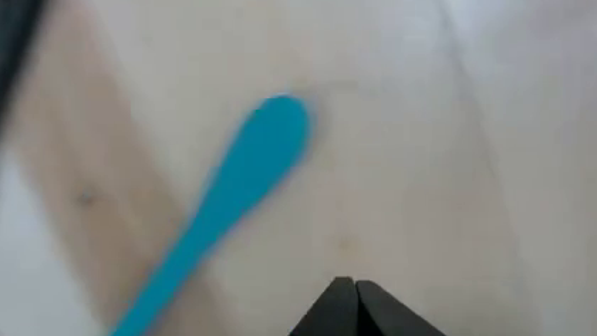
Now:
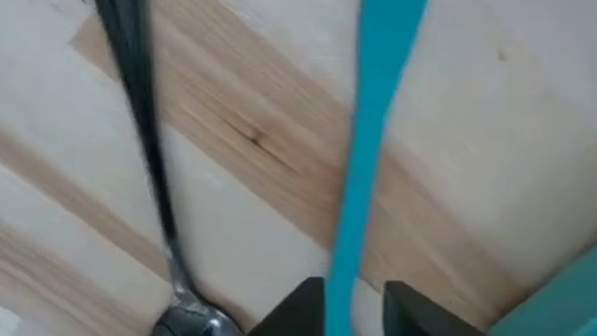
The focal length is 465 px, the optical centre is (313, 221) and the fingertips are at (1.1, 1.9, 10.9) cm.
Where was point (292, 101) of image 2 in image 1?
[135, 186]
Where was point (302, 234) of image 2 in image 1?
[83, 304]
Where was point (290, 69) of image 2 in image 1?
[148, 157]
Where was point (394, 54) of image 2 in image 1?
[247, 194]
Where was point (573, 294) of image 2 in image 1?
out of view
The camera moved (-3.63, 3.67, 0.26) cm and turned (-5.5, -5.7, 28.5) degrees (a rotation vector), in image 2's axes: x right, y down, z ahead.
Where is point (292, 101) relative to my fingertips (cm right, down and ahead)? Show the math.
In image 1: (135, 186)
Lens distortion: small
With the camera's turn undone = (135, 186) rotated by (5.5, 5.7, -28.5) degrees = (178, 220)
Disparity in y = 220 - 101 = 119 px
Pixels from centre = 220 - 221 = -1 px
Depth = (focal length * move down - pixels from centre * move ahead) / disparity = (465 * 3.67 - (-1) * 0.26) / 119 = (1706.55 - (-0.26)) / 119 = 1706.81 / 119 = 14.3 cm
Right of the camera = (x - centre x) * depth / focal length = (292 - 313) * 14.3 / 465 = -0.6 cm
Down from the camera = (y - centre y) * depth / focal length = (101 - 221) * 14.3 / 465 = -3.7 cm
Offset = (right, down, depth) - fingertips = (-0.6, -3.7, 14.3) - (1.1, 1.9, 10.9) = (-1.7, -5.6, 3.4) cm
Would closing now pinch that exact spot? no
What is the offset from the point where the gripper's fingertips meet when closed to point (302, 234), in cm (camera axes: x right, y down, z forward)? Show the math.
In image 1: (83, 304)
Lens distortion: small
With the camera's turn undone = (83, 304) rotated by (5.5, 5.7, -28.5) degrees = (193, 341)
Disparity in x = 193 - 302 = -109 px
Pixels from centre = 193 - 313 = -120 px
Depth = (focal length * move right - pixels from centre * move ahead) / disparity = (465 * (-3.63) - (-120) * 0.26) / (-109) = (-1687.95 - (-31.2)) / (-109) = -1656.75 / (-109) = 15.2 cm
Right of the camera = (x - centre x) * depth / focal length = (302 - 313) * 15.2 / 465 = -0.4 cm
Down from the camera = (y - centre y) * depth / focal length = (234 - 221) * 15.2 / 465 = 0.4 cm
Offset = (right, down, depth) - fingertips = (-0.4, 0.4, 15.2) - (1.1, 1.9, 10.9) = (-1.5, -1.5, 4.3) cm
Would closing now pinch that exact spot? no
